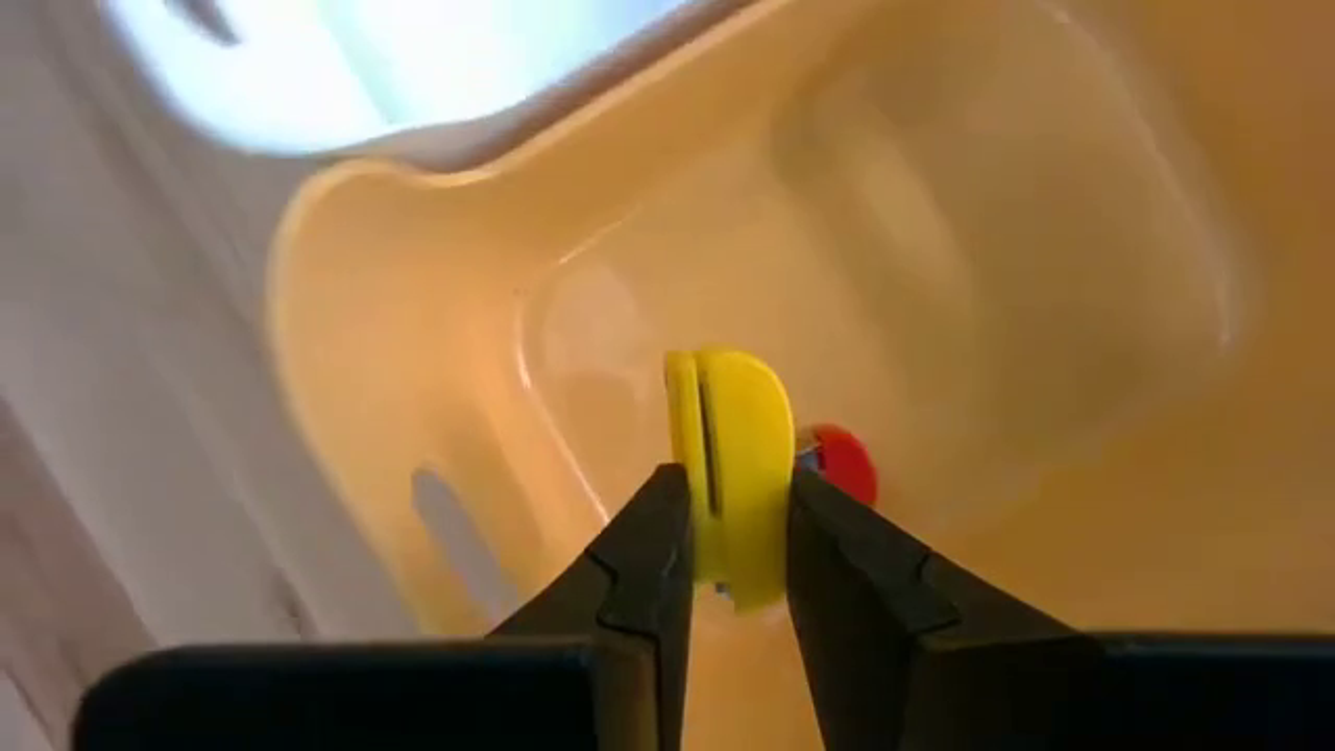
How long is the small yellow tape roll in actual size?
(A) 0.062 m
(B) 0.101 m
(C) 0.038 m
C
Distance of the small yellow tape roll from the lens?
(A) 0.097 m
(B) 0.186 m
A
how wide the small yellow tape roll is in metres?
0.016 m
